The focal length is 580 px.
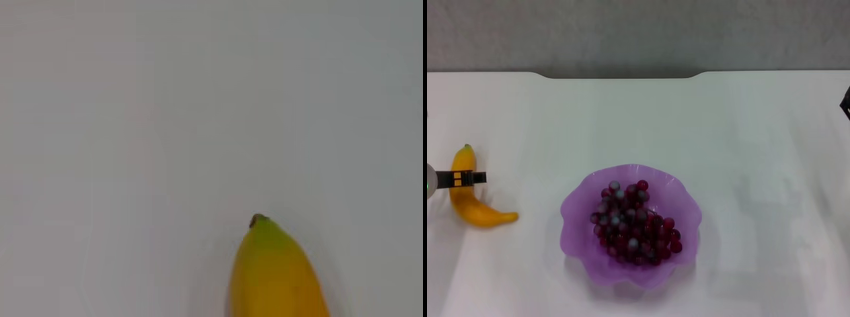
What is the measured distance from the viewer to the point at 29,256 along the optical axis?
29.9 cm

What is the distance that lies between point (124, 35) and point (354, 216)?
184 mm

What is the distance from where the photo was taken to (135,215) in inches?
12.40

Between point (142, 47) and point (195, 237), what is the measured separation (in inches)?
5.37

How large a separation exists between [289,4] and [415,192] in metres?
0.154

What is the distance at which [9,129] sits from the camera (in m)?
0.338

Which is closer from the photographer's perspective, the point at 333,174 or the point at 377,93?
the point at 333,174

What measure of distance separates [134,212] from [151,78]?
93 millimetres

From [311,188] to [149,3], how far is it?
0.558 feet

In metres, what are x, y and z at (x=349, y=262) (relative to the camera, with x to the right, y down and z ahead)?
(0.072, 0.054, 0.310)

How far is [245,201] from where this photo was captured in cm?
32.4

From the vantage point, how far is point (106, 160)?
1.088 ft

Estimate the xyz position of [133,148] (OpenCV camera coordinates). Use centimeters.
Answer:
(-4.5, -0.6, 33.7)

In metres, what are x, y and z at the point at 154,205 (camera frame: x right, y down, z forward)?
(-0.031, 0.026, 0.319)

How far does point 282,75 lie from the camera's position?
37.1 centimetres

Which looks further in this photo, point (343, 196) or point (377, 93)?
point (377, 93)

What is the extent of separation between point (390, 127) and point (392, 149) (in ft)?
0.051

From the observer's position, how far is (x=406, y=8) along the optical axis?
0.404 meters

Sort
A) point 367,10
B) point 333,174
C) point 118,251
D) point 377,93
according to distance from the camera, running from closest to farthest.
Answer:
point 118,251 → point 333,174 → point 377,93 → point 367,10

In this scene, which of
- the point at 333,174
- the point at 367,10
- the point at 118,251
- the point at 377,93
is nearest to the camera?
the point at 118,251

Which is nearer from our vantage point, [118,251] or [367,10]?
[118,251]

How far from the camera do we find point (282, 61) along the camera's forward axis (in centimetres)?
37.6

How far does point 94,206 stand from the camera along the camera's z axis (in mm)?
316
